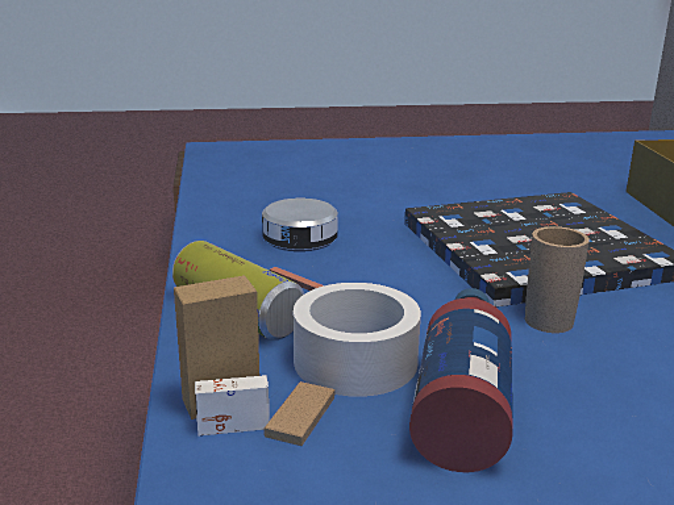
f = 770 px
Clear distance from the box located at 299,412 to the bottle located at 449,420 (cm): 7
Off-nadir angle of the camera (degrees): 67
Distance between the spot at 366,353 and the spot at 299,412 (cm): 7
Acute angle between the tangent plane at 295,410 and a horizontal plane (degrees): 0
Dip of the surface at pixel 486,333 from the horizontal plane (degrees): 22
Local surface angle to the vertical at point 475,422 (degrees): 0
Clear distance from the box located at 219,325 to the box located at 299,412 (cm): 2
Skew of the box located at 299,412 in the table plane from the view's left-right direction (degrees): 69
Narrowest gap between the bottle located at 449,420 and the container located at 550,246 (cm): 5
